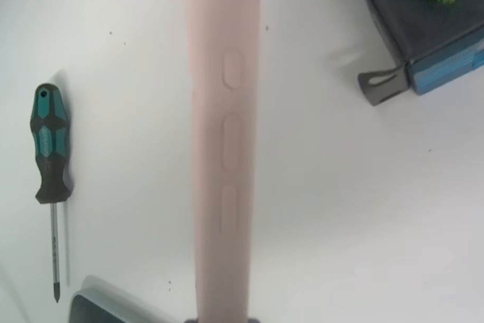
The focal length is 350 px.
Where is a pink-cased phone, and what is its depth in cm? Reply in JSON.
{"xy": [222, 262], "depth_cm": 7.5}
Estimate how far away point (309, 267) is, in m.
0.199
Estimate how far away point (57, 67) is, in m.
0.343
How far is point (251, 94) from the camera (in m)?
0.066
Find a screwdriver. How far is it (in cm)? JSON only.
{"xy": [50, 122], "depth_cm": 30.3}
